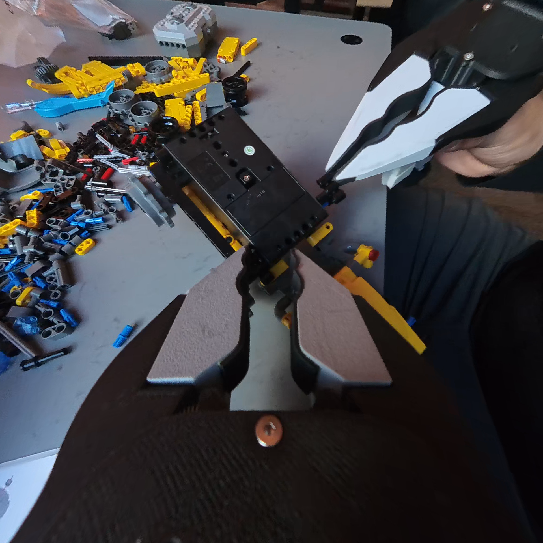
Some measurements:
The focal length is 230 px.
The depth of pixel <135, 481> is 4.3cm.
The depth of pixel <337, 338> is 7.6cm.
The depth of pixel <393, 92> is 16.0cm.
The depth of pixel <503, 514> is 17.5cm.
